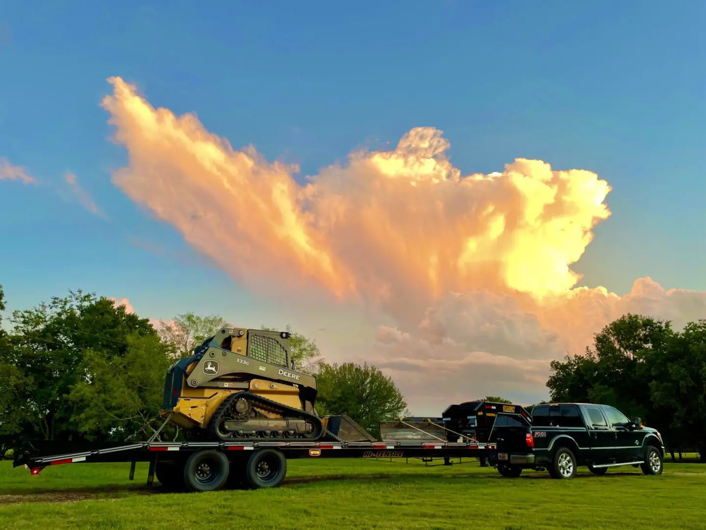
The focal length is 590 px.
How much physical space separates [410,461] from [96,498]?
26301 mm

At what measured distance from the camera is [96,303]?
194ft

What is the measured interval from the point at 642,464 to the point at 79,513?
55.8 feet

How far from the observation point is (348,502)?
36.0 ft

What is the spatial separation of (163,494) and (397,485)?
5560 millimetres

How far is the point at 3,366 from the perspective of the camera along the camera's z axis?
4775 cm

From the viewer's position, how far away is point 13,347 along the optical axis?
53531mm

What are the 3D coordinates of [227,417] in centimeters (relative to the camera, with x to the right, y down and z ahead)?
(-303, 368, 1418)

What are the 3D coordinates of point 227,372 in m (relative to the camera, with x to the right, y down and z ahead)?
(-3.11, 2.66, 14.59)

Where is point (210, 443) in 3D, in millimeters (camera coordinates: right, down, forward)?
(-3209, 4012, 13172)

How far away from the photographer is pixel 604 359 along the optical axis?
57906mm

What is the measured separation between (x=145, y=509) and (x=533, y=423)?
1275 cm

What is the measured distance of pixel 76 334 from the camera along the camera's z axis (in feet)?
189

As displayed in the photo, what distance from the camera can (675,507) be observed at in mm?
10977

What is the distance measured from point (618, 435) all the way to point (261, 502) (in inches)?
497

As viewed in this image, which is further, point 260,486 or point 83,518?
point 260,486

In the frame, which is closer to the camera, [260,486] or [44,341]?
[260,486]

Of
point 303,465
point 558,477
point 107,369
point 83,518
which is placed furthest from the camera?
point 107,369

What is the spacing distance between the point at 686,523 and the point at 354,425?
28.4 feet

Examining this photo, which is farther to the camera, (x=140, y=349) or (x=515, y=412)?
(x=140, y=349)

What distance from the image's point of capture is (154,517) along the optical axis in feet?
29.2

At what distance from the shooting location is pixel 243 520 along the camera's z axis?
8.70 metres

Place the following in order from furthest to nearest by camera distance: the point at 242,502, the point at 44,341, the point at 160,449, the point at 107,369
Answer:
the point at 44,341 → the point at 107,369 → the point at 160,449 → the point at 242,502
